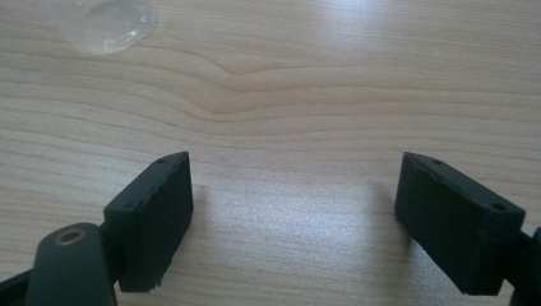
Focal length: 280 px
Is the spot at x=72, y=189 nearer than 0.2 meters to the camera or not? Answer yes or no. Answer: Yes
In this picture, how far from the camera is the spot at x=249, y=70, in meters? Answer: 0.138 meters
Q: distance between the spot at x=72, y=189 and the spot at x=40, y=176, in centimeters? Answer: 1.6 centimeters
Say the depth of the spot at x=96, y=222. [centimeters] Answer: 10.3 centimeters
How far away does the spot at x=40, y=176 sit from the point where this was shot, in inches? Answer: 4.4 inches
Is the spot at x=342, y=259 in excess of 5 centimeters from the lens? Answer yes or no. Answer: Yes
